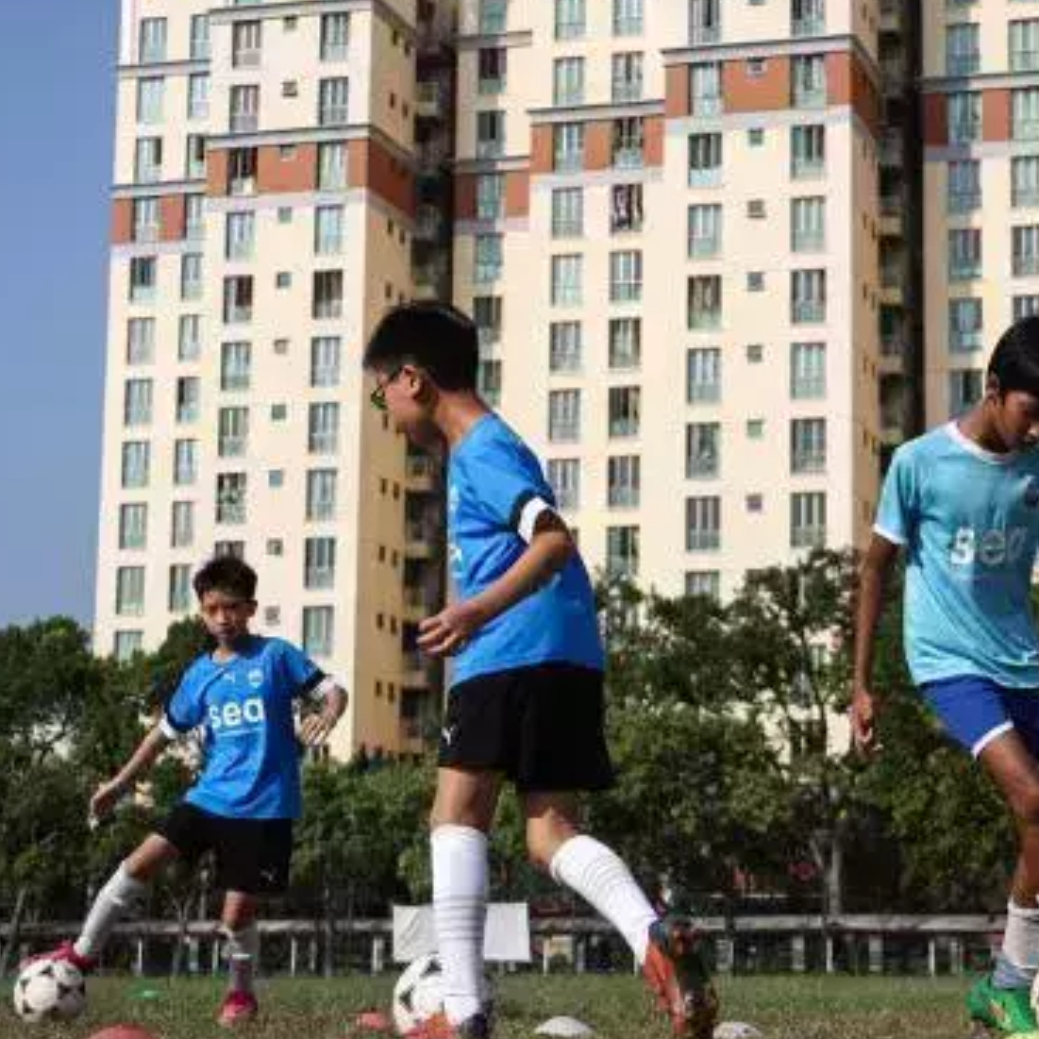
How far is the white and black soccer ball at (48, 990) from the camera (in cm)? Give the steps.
Edges: (12, 990), (85, 990)
Physical size ≈ 31.1 cm
Size in pixels = 85 - 12 = 73 px
Focal length ≈ 2480 px
Distance from the camera = focal length · physical size / size in pixels = 2480 · 31.1 / 73 = 1056.5 cm
